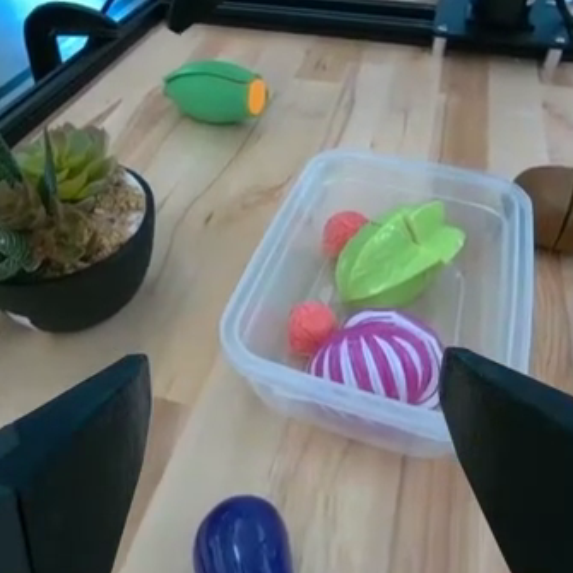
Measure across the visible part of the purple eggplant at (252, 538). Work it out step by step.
Physical span ≈ 3.3 cm
Edges: (195, 538), (288, 538)
Span in the image = 288 − 195 = 93 px
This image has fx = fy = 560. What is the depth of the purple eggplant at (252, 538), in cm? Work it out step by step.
Depth = focal length × physical span ÷ span in the image = 560 × 3.3 ÷ 93 = 19.9 cm
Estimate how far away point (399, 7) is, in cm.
60.5
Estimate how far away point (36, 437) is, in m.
0.070
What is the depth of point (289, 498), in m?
0.234
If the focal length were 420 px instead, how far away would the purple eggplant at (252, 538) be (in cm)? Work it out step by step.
Depth = focal length × physical span ÷ span in the image = 420 × 3.3 ÷ 93 = 14.9 cm
